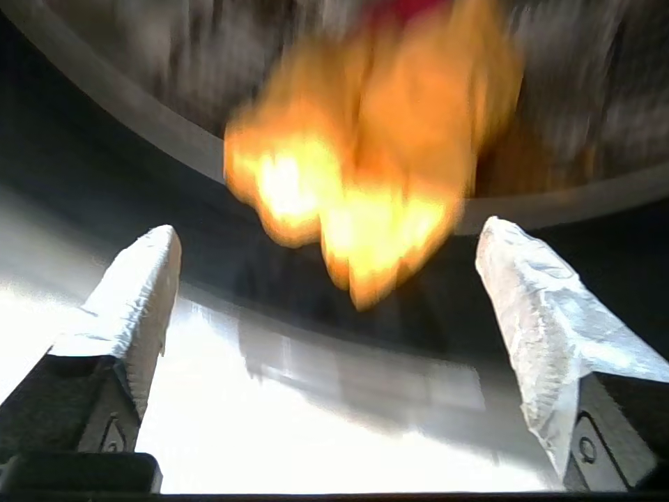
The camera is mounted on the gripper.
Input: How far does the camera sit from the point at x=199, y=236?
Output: 0.278 meters
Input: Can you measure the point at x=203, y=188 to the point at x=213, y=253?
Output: 0.052 meters
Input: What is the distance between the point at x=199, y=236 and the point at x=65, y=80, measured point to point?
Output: 0.125 meters
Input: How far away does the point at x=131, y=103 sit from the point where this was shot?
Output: 0.287 meters
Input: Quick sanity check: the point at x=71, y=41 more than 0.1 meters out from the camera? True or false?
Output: true
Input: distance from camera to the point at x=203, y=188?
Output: 0.298 meters
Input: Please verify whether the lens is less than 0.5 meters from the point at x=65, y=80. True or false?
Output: true
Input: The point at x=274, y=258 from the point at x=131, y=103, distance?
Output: 0.141 meters
